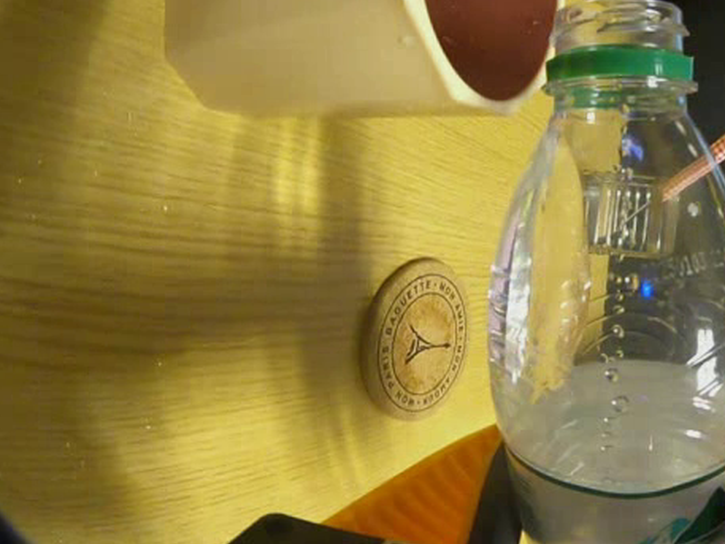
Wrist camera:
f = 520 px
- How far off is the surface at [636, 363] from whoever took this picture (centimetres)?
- The camera is 8.5 cm from the surface at [636, 363].
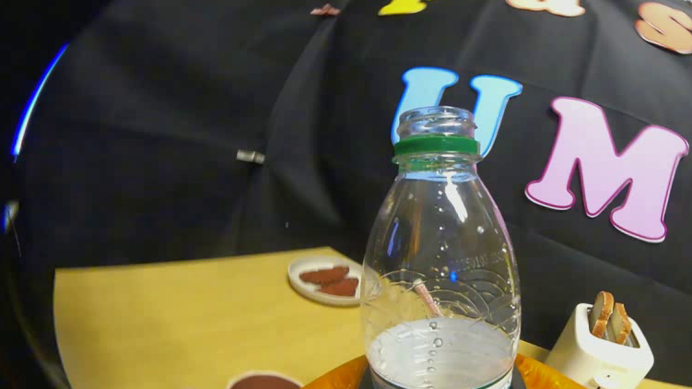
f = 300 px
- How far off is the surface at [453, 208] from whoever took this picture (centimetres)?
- The camera is 9.1 cm from the surface at [453, 208].
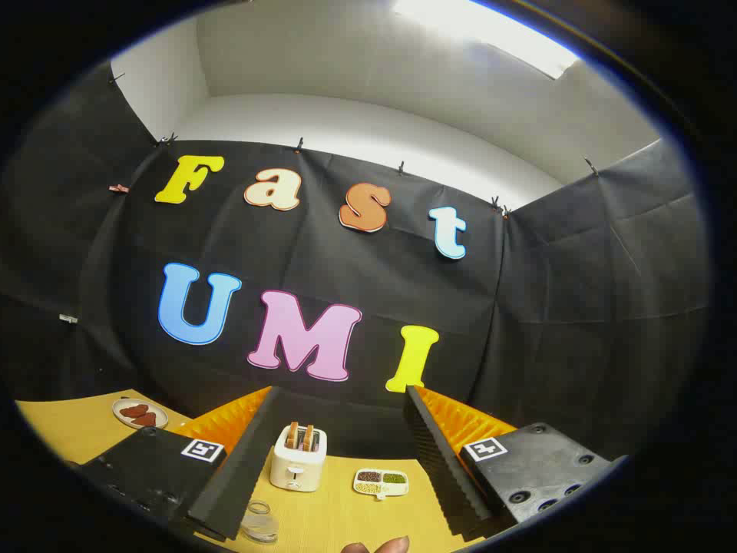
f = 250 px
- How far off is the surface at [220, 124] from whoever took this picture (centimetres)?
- The camera is 103.5 cm from the surface at [220, 124].
